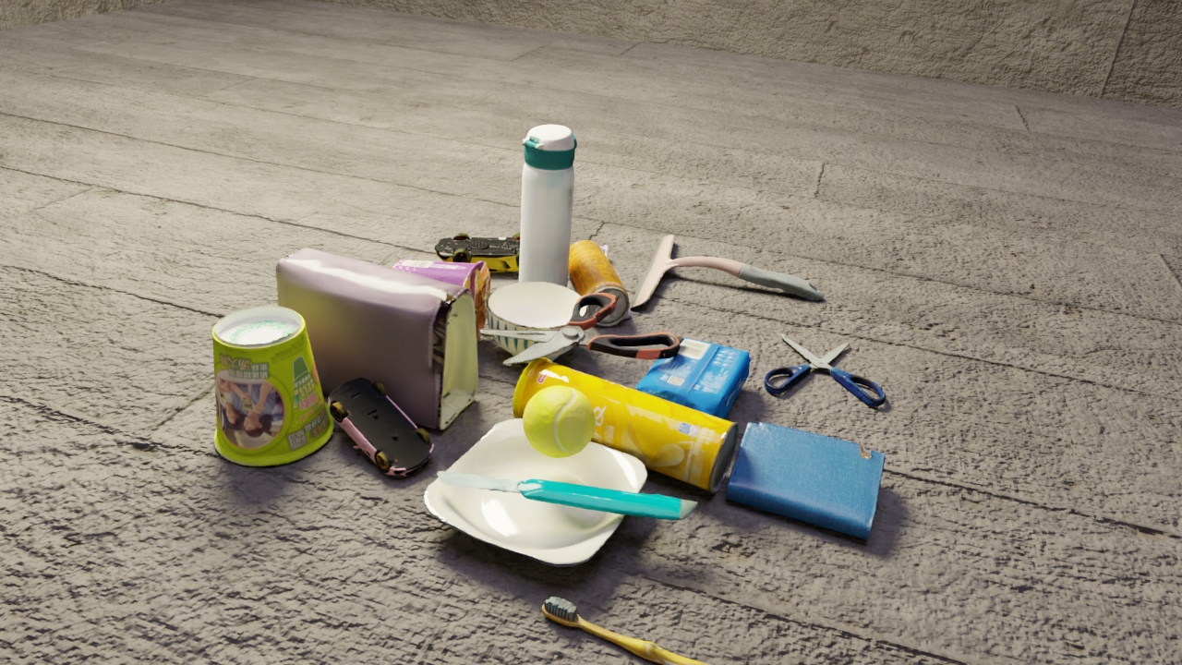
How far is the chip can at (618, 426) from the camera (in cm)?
82.2
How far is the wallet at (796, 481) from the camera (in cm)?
79.4
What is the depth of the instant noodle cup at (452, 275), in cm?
97.1
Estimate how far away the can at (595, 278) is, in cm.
110.4
